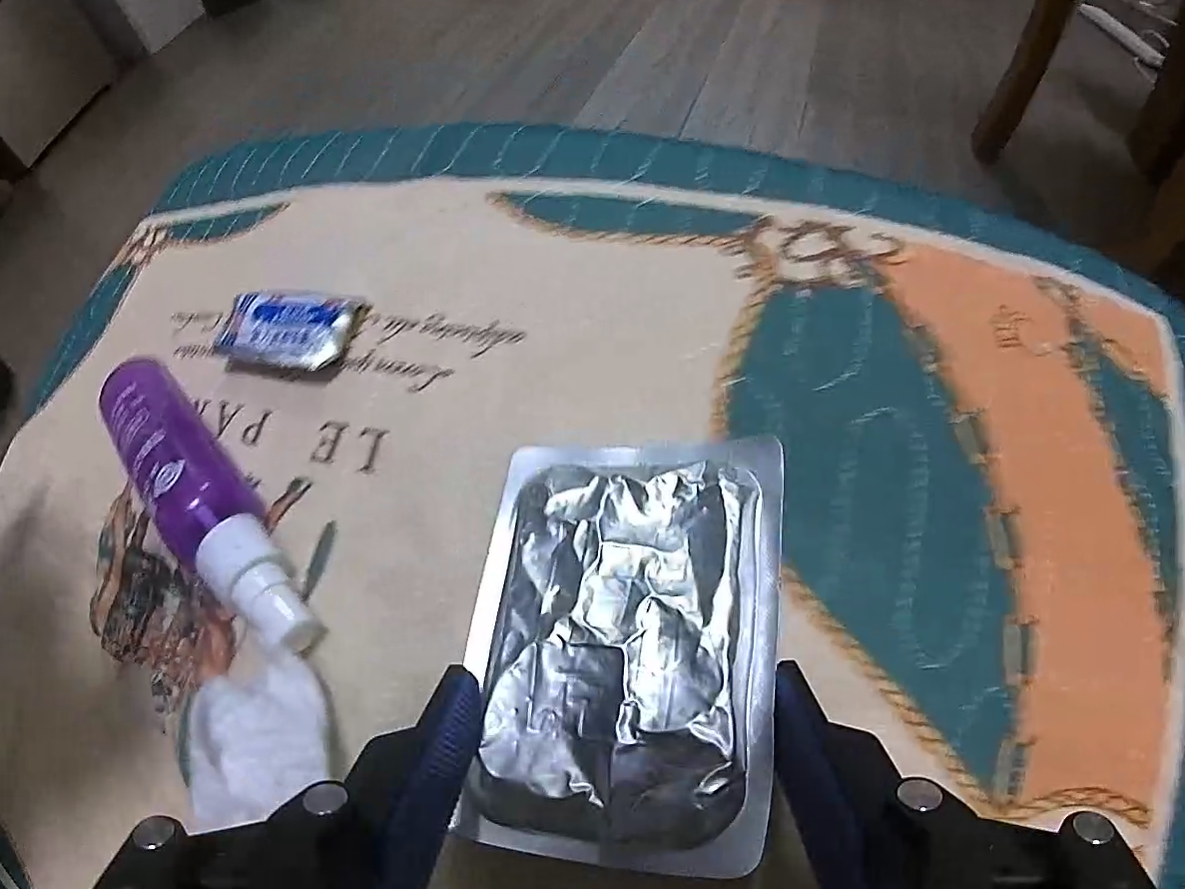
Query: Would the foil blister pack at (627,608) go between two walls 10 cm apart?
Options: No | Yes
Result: Yes
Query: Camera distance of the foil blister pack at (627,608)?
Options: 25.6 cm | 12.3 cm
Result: 12.3 cm
